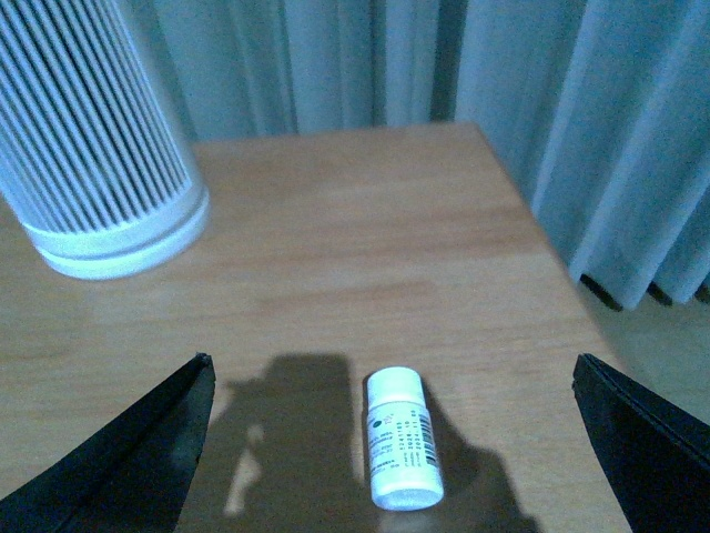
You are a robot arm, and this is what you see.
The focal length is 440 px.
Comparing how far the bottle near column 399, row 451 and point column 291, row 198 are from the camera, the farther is point column 291, row 198.
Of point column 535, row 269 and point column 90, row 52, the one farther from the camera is point column 535, row 269.
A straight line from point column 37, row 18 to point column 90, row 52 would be 2 cm long.
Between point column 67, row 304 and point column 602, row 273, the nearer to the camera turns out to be point column 67, row 304.
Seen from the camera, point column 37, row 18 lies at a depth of 21 cm.
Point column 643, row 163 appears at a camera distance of 69 cm.
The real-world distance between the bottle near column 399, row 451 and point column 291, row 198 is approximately 23 cm.
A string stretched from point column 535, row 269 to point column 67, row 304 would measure 30 cm.
